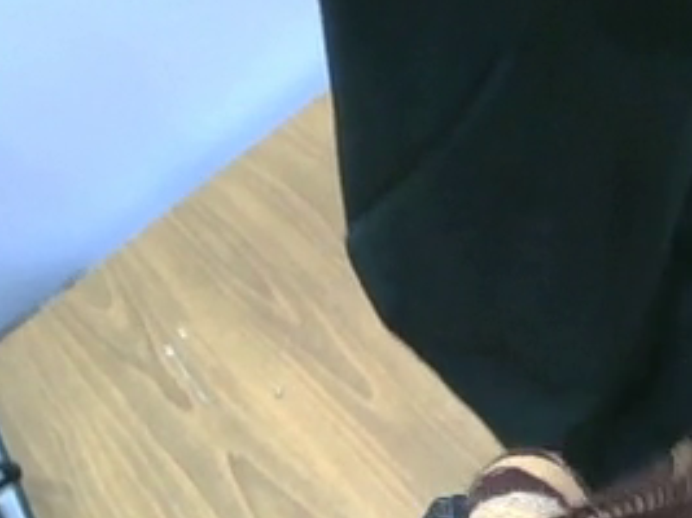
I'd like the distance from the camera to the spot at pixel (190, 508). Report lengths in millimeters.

522 mm.

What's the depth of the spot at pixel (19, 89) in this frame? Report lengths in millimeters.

718 mm.

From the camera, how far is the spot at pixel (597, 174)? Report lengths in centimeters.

30.6 cm.

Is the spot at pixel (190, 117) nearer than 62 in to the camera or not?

Yes.

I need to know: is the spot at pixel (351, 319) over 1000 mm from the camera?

No.

